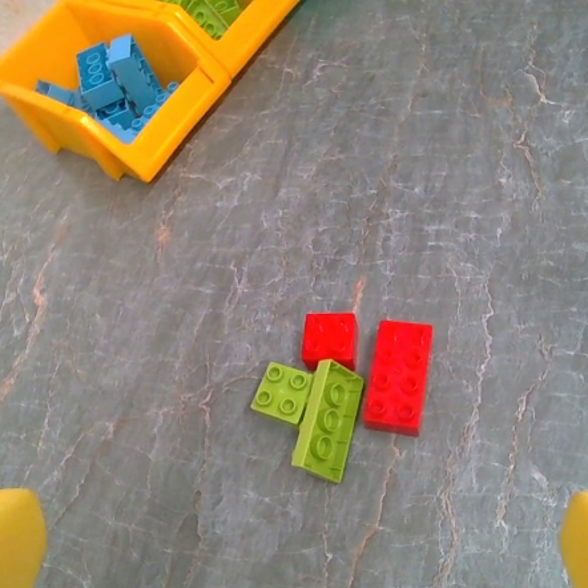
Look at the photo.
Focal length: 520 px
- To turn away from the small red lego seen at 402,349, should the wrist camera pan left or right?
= left
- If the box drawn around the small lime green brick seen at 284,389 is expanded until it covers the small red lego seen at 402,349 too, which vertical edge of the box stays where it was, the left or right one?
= left
